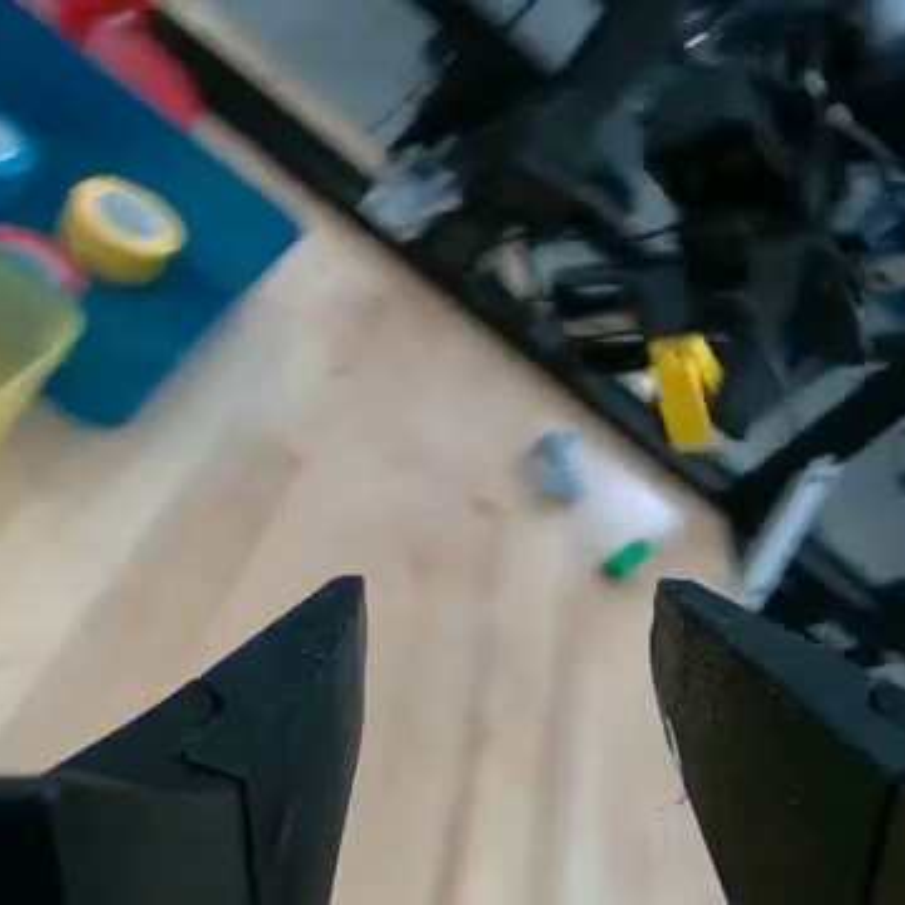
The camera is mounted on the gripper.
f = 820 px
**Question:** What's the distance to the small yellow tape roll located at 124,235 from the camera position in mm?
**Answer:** 447 mm

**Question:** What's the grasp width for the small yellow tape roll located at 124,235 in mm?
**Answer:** 62 mm

